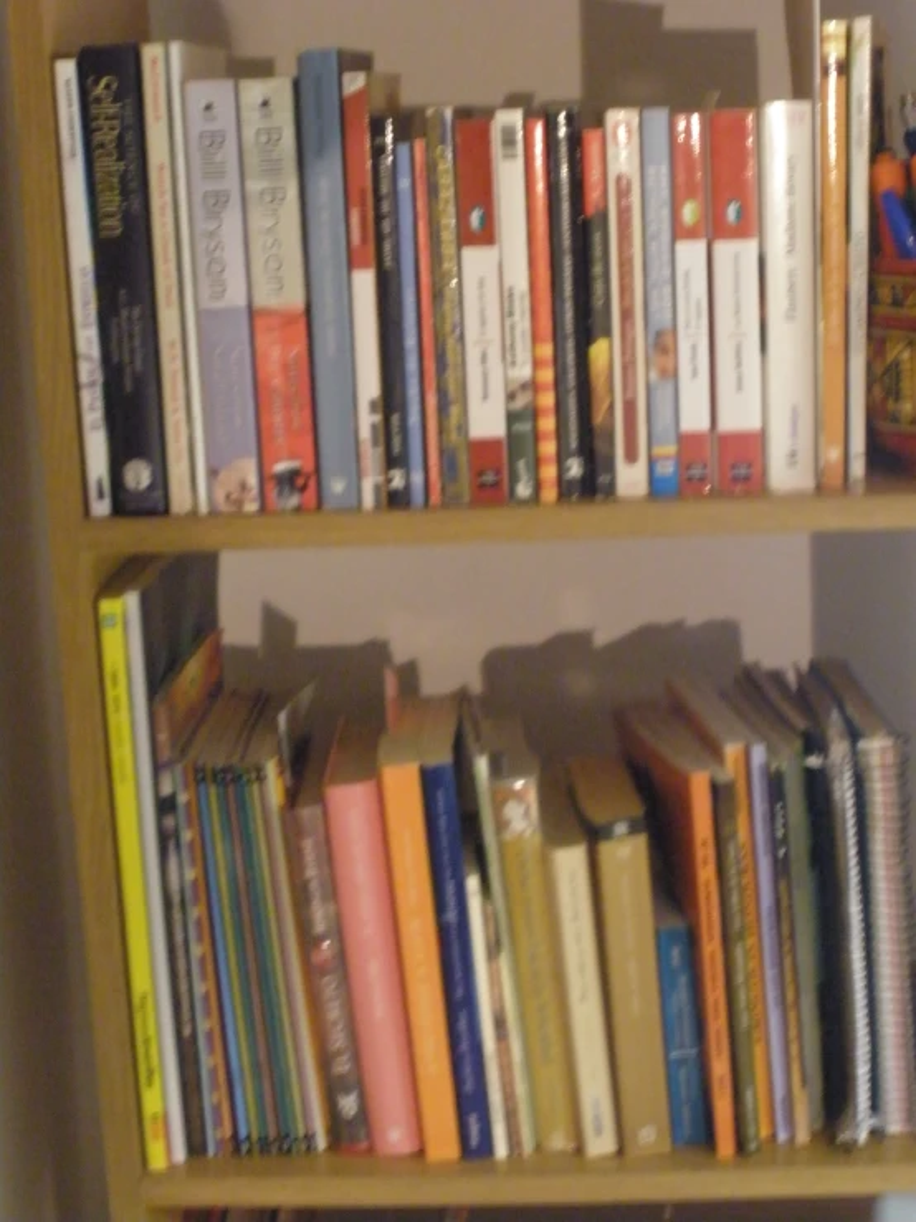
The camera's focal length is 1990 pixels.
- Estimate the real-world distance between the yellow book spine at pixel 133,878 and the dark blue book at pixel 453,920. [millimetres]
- The distance is about 151 millimetres.
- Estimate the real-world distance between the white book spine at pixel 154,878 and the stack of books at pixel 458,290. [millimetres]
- The distance is about 307 millimetres.
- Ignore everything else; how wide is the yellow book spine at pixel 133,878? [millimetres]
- Around 9 millimetres across.
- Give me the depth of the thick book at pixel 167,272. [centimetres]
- I'd estimate 88.5 centimetres.
